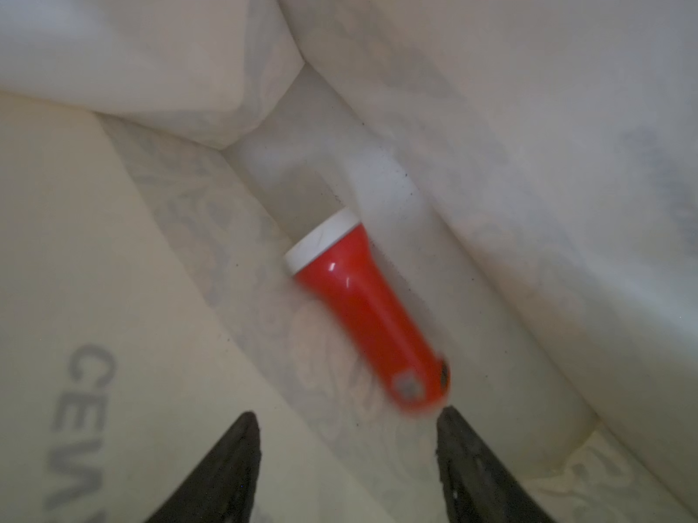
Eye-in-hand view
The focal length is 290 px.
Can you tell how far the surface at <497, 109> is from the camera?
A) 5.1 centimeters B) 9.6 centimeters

B)

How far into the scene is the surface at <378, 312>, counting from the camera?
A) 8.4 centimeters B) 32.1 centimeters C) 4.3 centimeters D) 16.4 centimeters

D)

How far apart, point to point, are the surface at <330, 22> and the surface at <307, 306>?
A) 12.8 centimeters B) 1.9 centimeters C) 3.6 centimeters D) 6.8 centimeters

A)

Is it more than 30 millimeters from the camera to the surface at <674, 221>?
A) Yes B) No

A)

